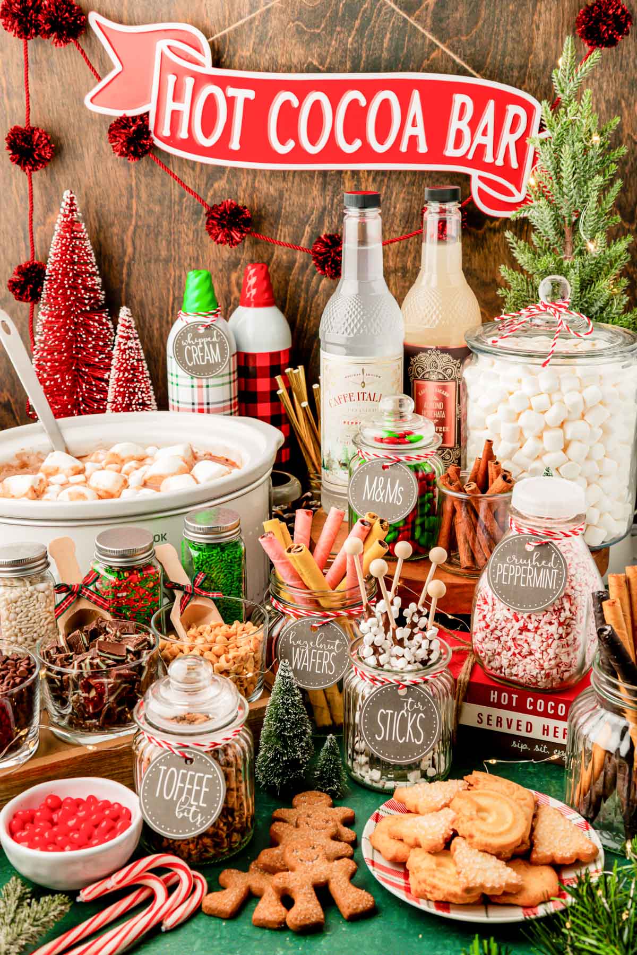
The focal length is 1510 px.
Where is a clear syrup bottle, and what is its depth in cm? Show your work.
Location: (357, 344)
Opposite edges: (340, 507), (371, 192)
Size in pixels = sqrt((371 - 340)^2 + (507 - 192)^2) = 317 px
Physical size: about 32.1 cm
Distance from the camera = focal length * physical size / size in pixels = 1510 * 32.1 / 317 = 152.9 cm
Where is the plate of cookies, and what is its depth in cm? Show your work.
Location: (480, 848)
Opposite edges: (361, 840), (602, 858)
Size in pixels = sqrt((602 - 361)^2 + (858 - 840)^2) = 242 px
Physical size: about 17.6 cm
Distance from the camera = focal length * physical size / size in pixels = 1510 * 17.6 / 242 = 109.8 cm
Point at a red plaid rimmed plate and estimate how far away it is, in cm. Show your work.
Location: (475, 912)
Opposite edges: (369, 868), (598, 874)
Size in pixels = sqrt((598 - 369)^2 + (874 - 868)^2) = 229 px
Physical size: about 16.6 cm
Distance from the camera = focal length * physical size / size in pixels = 1510 * 16.6 / 229 = 109.5 cm
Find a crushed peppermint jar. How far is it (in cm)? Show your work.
Location: (539, 591)
Opposite edges: (527, 685), (550, 478)
Size in pixels = sqrt((550 - 527)^2 + (685 - 478)^2) = 208 px
Physical size: about 17.3 cm
Distance from the camera = focal length * physical size / size in pixels = 1510 * 17.3 / 208 = 125.6 cm
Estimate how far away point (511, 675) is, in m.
1.280
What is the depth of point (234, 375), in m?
1.679
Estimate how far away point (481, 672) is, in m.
1.307
